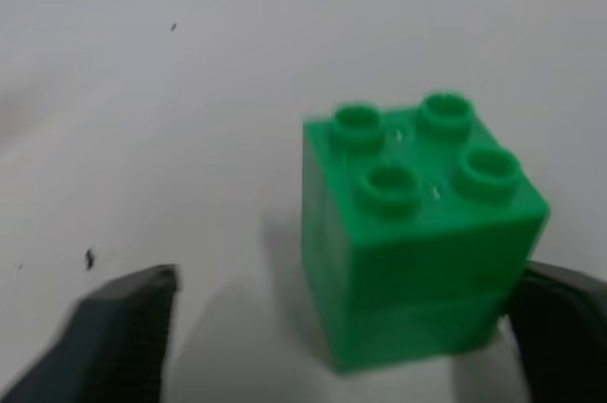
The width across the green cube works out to 5 cm.
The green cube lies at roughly 8 cm from the camera.
